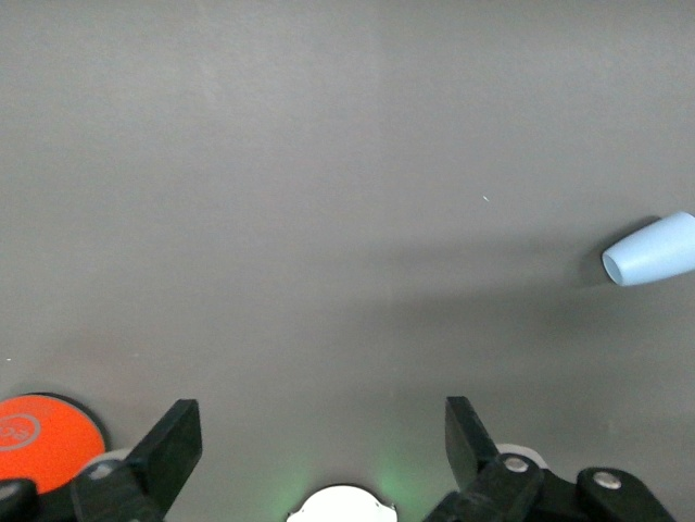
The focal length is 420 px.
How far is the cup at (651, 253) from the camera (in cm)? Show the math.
Physical size ≈ 7.4 cm
Endpoints: (644, 227), (660, 280)
Apparent size = √((660 - 644)² + (280 - 227)²) = 55 px
Depth = focal length × physical size / apparent size = 420 × 7.4 / 55 = 56.5 cm
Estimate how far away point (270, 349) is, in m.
0.621
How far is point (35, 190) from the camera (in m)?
0.546
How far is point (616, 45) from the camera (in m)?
0.524
